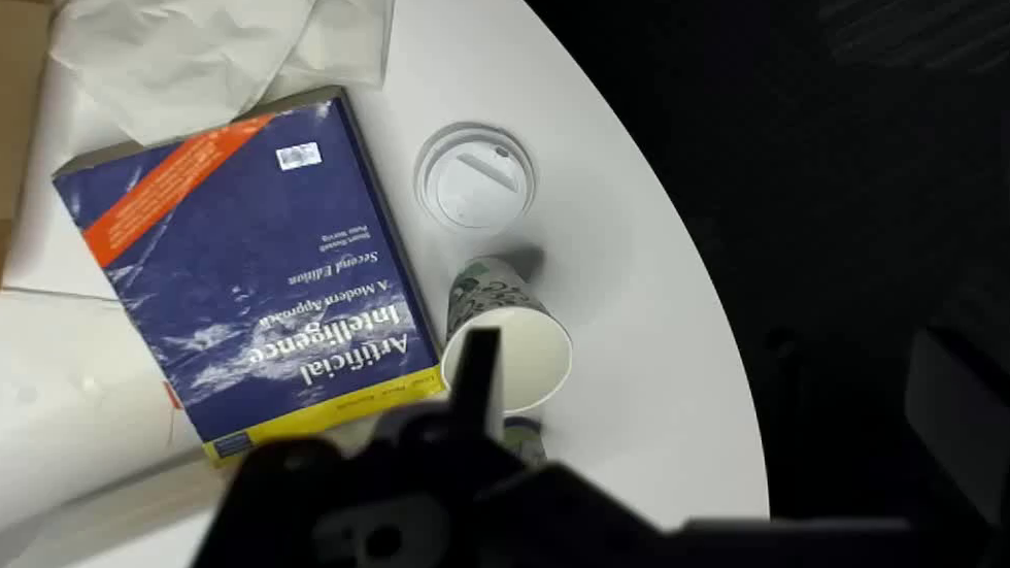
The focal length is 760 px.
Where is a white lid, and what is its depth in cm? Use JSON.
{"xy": [475, 170], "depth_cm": 55.8}
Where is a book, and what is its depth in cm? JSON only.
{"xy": [232, 222], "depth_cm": 51.0}
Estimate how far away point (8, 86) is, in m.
0.444
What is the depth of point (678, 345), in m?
0.697
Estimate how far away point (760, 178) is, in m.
1.582
